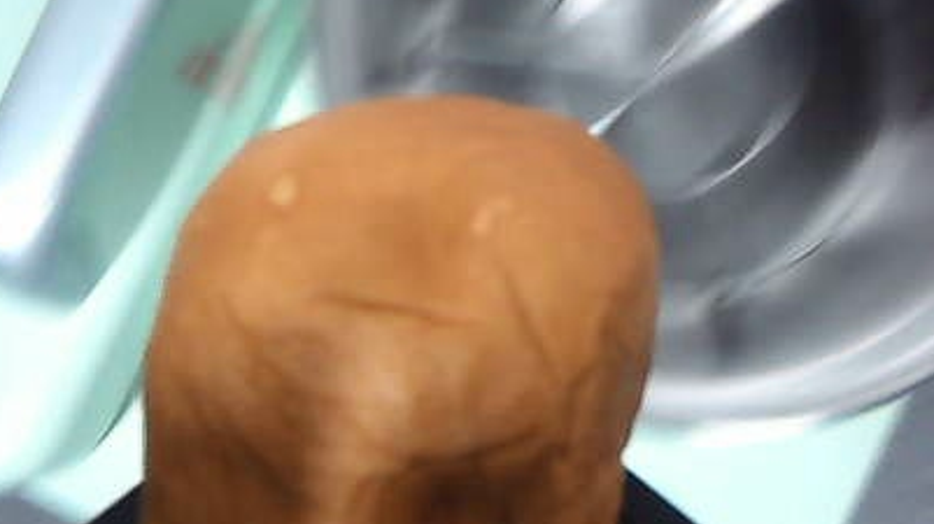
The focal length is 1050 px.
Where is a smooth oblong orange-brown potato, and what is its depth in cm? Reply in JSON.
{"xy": [399, 348], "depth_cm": 8.0}
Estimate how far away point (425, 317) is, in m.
0.081
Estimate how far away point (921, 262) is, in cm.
20.1
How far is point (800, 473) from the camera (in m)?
0.271
